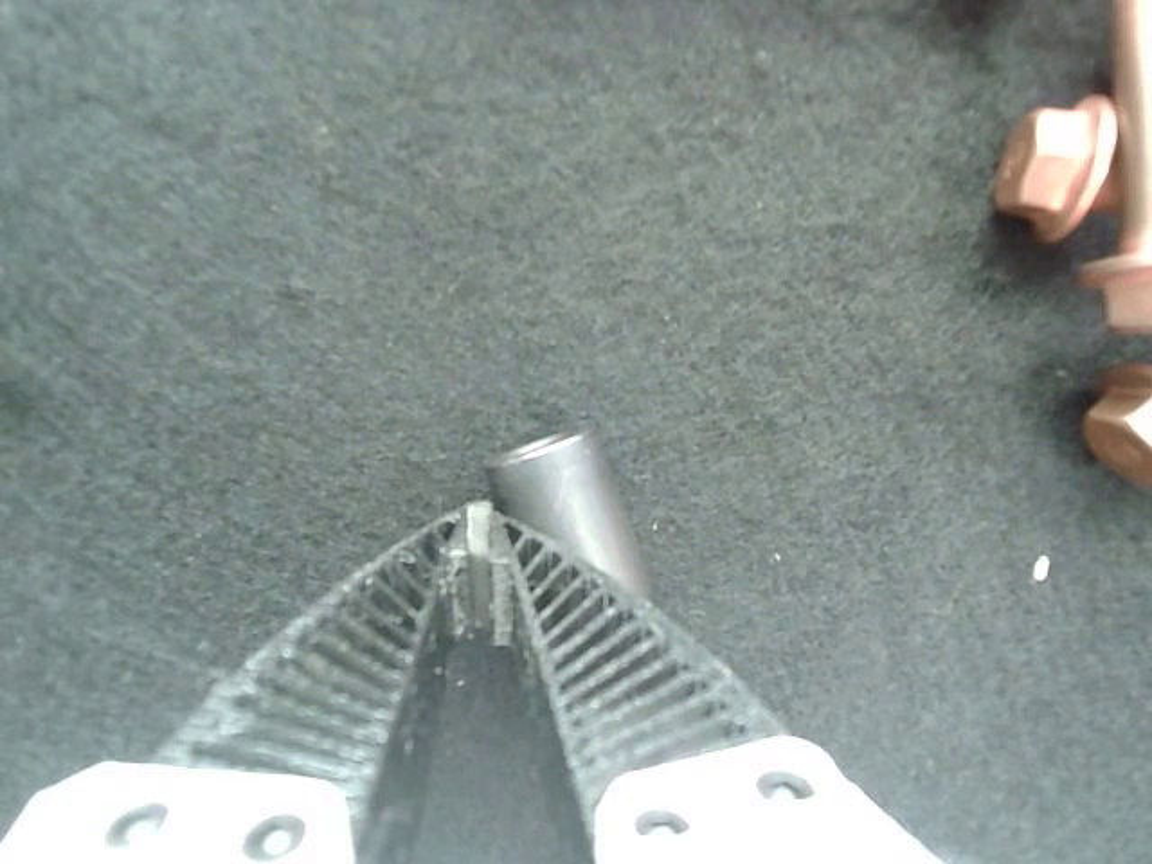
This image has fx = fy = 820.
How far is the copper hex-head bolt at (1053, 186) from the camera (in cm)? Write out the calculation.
True size ~ 2.0 cm
Edges: (1050, 242), (1059, 109)
Size in the image = sqrt((1059 - 1050)**2 + (242 - 109)**2) = 133 px
Distance from the camera = focal length * true size / size in the image = 820 * 2.0 / 133 = 12.3 cm
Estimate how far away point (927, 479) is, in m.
0.13
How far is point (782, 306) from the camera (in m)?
0.13
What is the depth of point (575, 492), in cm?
11.9
